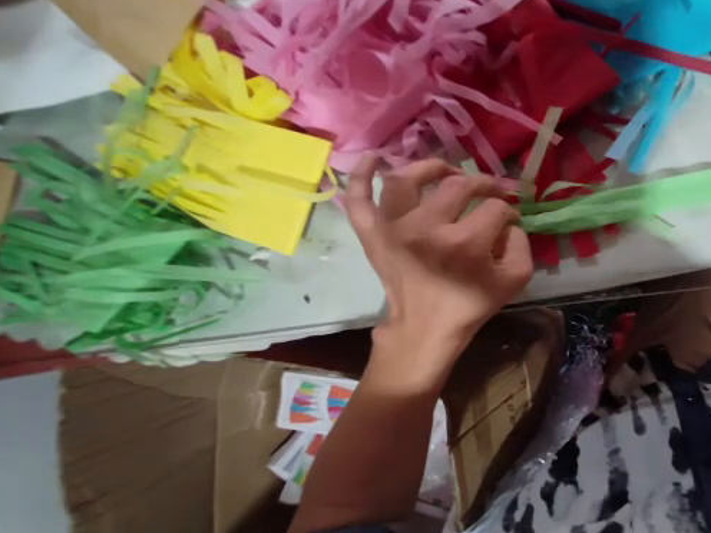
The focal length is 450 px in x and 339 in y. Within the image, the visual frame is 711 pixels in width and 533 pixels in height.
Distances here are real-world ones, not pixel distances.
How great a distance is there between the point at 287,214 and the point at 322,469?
0.798 feet

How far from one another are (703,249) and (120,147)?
1.688 feet

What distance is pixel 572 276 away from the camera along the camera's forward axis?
0.985ft

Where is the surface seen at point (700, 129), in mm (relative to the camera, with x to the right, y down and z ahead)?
(224, -127, 246)

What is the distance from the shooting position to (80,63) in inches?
21.95

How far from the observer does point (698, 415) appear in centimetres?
32.0

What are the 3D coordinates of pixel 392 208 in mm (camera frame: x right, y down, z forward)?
(20, -43, 261)

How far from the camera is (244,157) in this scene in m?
0.41

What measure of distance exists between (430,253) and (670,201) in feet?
0.57

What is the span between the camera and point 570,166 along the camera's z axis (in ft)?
0.97

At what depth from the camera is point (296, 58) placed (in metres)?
0.37

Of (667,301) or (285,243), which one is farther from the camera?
(667,301)

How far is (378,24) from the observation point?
0.31 meters

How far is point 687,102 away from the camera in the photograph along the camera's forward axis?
0.25 metres

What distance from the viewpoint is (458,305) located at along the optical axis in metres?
0.27

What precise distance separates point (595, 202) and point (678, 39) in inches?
5.97

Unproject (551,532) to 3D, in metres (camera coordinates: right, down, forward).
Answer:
(0.125, 0.241, 0.284)

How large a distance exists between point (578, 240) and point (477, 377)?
0.31 metres

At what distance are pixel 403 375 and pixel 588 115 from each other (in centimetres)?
26.6
